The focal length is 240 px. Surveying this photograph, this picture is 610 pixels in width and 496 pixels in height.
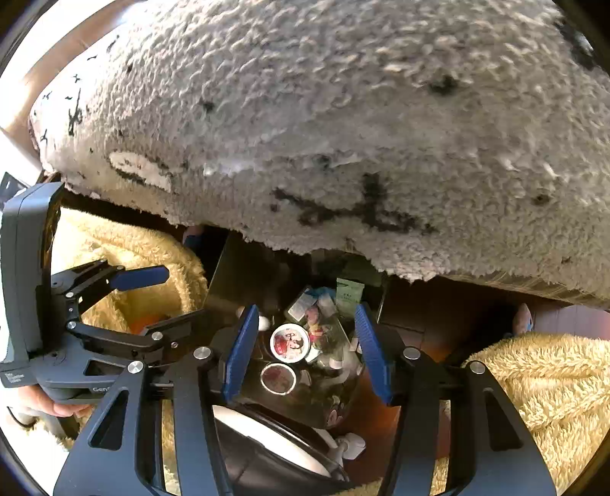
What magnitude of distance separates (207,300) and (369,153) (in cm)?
24.7

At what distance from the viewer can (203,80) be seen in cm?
7.5

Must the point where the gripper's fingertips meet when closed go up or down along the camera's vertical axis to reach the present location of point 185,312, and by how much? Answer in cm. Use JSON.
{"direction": "down", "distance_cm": 7.0}

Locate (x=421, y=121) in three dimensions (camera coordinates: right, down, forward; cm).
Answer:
(4.0, -4.4, 6.4)

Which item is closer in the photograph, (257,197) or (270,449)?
(257,197)

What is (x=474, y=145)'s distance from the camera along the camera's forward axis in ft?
0.20

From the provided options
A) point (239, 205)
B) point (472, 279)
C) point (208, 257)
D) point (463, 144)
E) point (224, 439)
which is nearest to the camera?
point (463, 144)

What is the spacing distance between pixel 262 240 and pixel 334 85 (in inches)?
6.52

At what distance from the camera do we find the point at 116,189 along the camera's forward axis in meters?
0.24

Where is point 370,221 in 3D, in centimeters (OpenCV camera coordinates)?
(3.8, -1.7, 13.1)

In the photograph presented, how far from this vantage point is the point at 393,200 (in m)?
0.11

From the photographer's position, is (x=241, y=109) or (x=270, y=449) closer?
(x=241, y=109)

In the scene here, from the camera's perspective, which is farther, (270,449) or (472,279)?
(270,449)

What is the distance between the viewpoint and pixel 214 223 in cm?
22.6

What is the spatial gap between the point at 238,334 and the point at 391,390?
64 mm

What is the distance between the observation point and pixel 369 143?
0.272 ft

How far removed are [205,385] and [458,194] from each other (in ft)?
0.40

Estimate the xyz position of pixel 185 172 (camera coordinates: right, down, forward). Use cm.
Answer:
(-8.8, -5.8, 15.1)

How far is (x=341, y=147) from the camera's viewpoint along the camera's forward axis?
91 millimetres

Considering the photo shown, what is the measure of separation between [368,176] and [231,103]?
0.07m

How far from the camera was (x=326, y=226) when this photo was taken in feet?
0.53

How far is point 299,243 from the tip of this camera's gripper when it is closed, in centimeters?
8.0

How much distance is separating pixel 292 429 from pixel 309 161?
0.989 feet

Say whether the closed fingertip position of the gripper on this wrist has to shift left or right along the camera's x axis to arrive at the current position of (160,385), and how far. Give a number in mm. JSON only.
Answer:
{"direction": "left", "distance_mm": 51}

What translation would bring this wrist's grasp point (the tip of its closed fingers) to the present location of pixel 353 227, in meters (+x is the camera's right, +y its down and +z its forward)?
(0.030, -0.051, 0.018)

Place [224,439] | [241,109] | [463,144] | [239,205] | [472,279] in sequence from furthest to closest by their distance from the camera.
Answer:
[224,439]
[239,205]
[472,279]
[241,109]
[463,144]

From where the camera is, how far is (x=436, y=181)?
8.4 centimetres
